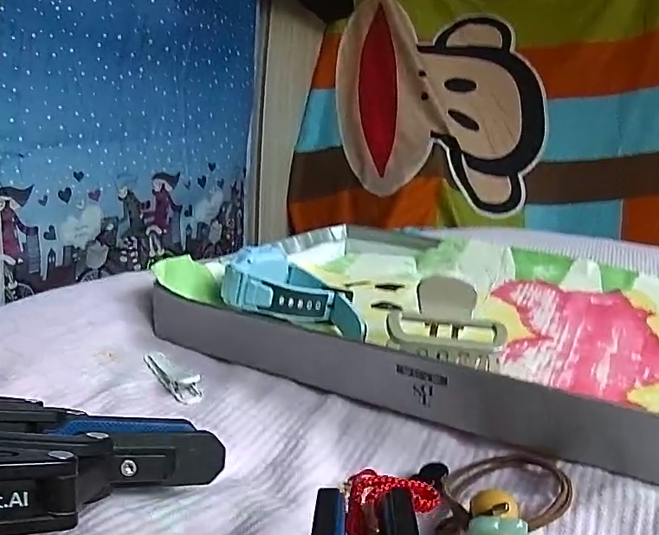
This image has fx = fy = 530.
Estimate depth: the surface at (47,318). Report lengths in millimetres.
302

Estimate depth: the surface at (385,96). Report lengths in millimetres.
1569

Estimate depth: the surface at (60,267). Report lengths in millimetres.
919

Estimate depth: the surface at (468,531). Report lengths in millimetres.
157

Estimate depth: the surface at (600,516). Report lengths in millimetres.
162

